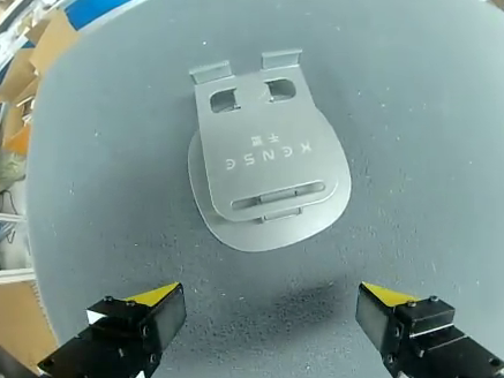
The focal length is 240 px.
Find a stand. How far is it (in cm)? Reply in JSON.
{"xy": [265, 166], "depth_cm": 11.0}
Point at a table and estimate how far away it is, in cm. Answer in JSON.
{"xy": [444, 127], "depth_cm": 13.8}
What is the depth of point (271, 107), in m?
0.115
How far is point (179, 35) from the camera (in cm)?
14.6
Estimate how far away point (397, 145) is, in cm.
13.5
